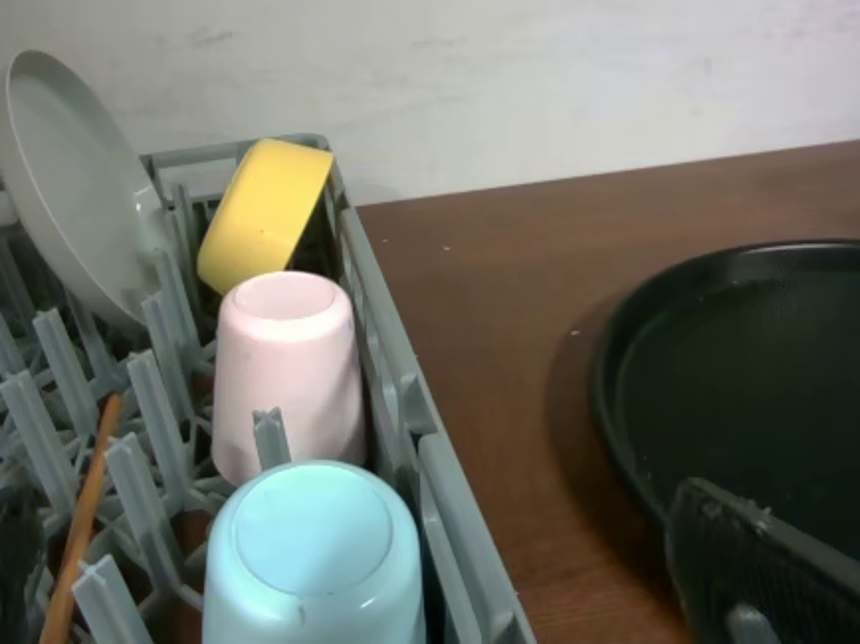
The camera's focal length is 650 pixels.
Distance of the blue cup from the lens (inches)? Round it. 7
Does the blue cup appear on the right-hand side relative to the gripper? Nope.
